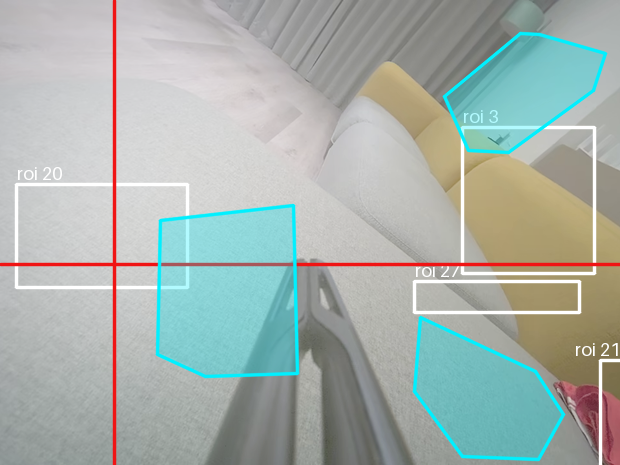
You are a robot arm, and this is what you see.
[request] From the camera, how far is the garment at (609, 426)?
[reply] approx. 15.5 in
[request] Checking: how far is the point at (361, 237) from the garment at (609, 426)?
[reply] approx. 16.7 in
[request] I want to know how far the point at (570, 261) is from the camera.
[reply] approx. 32.2 in
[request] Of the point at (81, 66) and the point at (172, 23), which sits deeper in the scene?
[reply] the point at (172, 23)
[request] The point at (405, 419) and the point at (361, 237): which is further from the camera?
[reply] the point at (361, 237)
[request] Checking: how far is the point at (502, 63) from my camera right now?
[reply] approx. 120.5 in
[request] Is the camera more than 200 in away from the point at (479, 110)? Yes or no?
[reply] no
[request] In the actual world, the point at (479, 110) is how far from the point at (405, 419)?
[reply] approx. 125.5 in
